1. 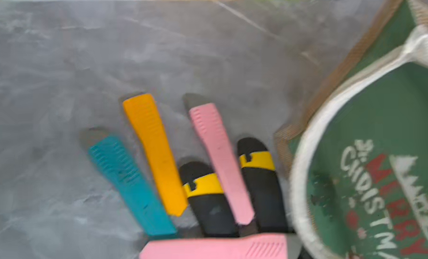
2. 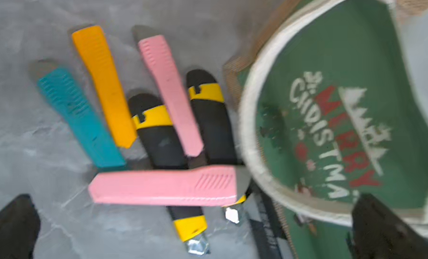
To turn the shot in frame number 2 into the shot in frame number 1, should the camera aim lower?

no

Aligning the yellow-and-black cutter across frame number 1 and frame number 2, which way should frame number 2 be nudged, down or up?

down

